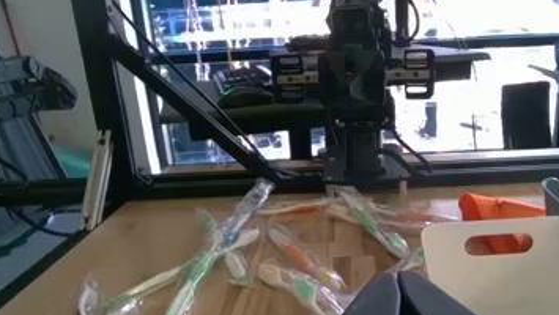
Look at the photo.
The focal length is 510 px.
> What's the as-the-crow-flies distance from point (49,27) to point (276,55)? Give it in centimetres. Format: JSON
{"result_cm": 334}
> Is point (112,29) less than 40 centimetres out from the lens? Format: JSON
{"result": false}
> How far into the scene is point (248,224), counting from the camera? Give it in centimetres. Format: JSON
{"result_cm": 63}
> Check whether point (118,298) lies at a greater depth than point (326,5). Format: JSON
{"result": false}
